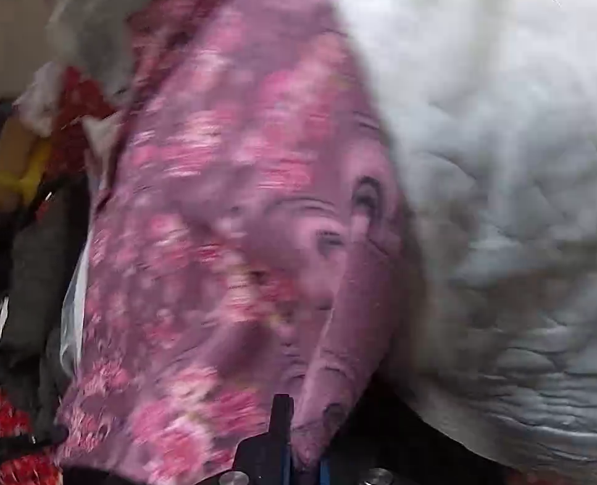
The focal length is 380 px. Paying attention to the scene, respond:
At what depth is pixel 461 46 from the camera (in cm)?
9.2

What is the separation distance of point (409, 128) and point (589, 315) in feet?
0.238

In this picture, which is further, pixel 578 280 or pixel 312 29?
pixel 312 29

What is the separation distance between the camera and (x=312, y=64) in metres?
0.153

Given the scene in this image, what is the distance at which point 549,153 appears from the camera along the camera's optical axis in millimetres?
74

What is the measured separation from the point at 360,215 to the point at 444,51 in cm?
5.7

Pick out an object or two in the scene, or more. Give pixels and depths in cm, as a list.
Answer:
- white quilt (567, 191): 7.1 cm

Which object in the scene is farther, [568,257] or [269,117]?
[269,117]

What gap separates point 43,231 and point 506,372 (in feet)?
3.150

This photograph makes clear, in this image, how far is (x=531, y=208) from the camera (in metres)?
0.080

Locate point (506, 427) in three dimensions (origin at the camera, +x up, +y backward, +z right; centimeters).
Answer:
(-6.2, -10.7, 7.4)

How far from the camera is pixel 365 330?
0.105m

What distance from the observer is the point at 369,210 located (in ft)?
0.363

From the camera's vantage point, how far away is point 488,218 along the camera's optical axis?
0.089m

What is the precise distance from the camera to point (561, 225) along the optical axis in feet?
0.242

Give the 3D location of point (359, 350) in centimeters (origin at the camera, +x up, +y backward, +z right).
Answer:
(-3.0, -10.3, 1.7)

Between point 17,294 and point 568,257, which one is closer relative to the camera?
point 568,257

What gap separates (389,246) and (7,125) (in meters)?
1.444
